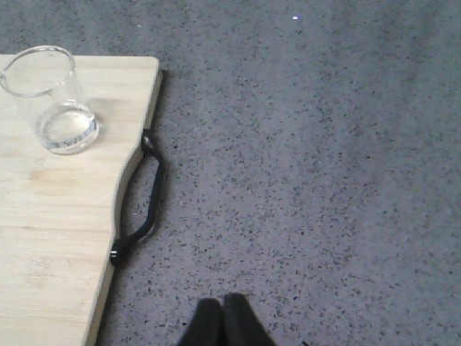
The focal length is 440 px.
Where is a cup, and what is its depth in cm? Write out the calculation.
Location: (72, 117)
Opposite edges: (26, 118), (78, 82)
Size in the image = √((78 - 26)² + (118 - 82)²) = 63 px
Real size ≈ 4.3 cm
Distance from the camera = focal length × real size / size in the image = 440 × 4.3 / 63 = 30.0 cm
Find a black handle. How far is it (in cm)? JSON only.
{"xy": [122, 245], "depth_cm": 28.7}
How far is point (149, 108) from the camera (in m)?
0.356
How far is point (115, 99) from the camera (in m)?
0.359
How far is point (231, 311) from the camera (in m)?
0.103
